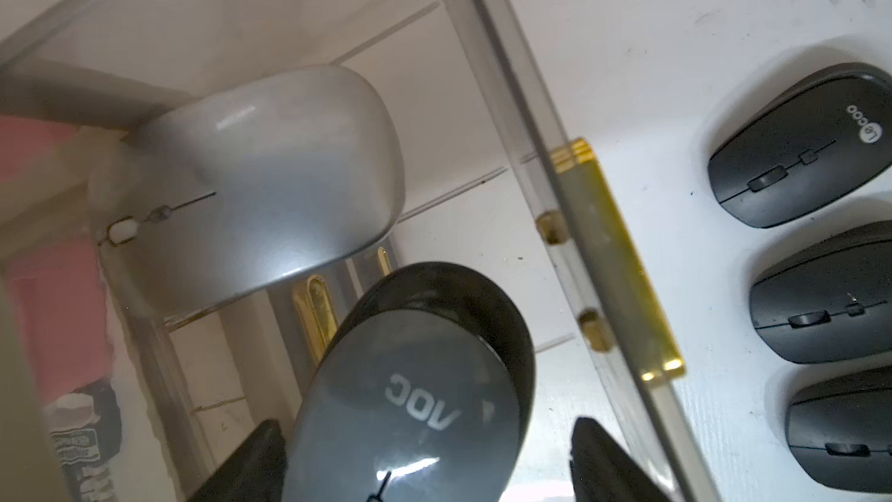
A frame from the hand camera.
How far apart sideways are the gripper tips and the black mouse at (885, 429), and in what direction (centimetres)? No need to be exact. Return JSON. Count right as positive.
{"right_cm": 25}
Tell me how much farther the gripper must advance to line up with the black mouse at (885, 429). Give it in centimetres. No need to be exact. Return JSON.
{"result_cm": 8}
